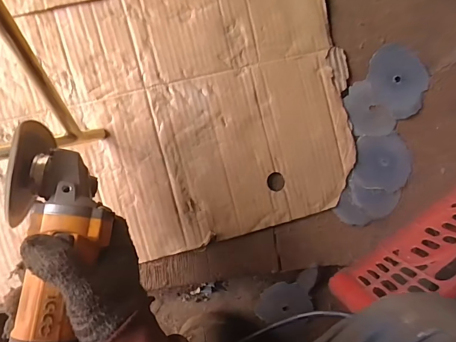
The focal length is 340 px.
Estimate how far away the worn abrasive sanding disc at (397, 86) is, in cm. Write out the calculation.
Opposite edges: (397, 44), (397, 120)
Physical span ≈ 10.7 cm
Span in the image = 120 - 44 = 76 px
Depth = focal length · physical span / span in the image = 340 · 10.7 / 76 = 47.9 cm
